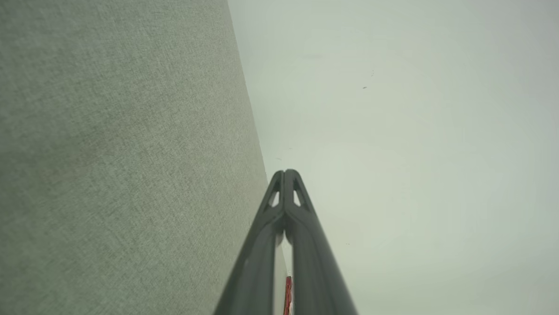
What depth would a depth sensor at the camera report for the surface at (327, 68)? (Unit: millimetres) 439
So how far away from us is the surface at (283, 71) in this picture? (Unit: millimetres) 443
From the surface at (304, 85), how far is the surface at (512, 32)? (Unit: millimetres) 391
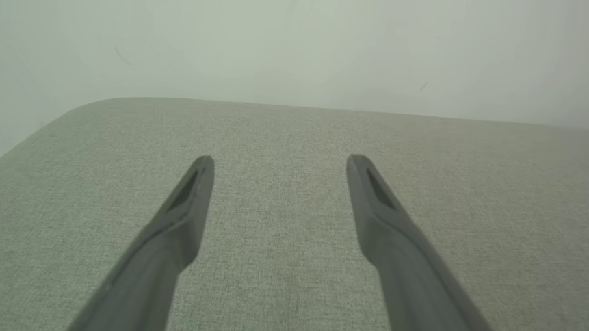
What depth would a depth sensor at the camera report for the surface at (560, 164)? (Unit: millimetres) 397
So how far away from us is the surface at (396, 269) in this picture? (Unit: millimetres) 76
From the surface at (478, 263), how far is the surface at (396, 269)? (Unit: millimetres) 219
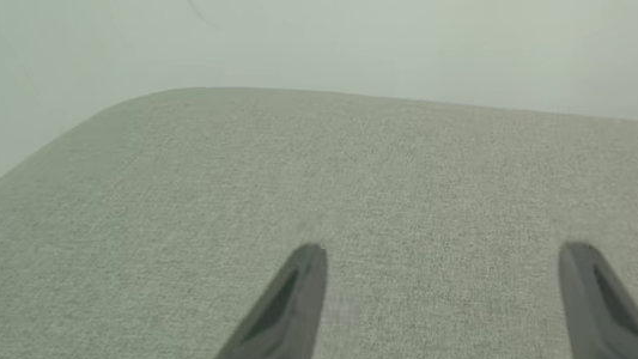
What depth would a depth sensor at the camera report for the surface at (637, 198)? (Unit: millimetres) 306
So how far away from us is the surface at (19, 272) in this picture? (Unit: millimetres) 304
From the surface at (89, 273), how far is the surface at (11, 152)? (Unit: millimetres) 582
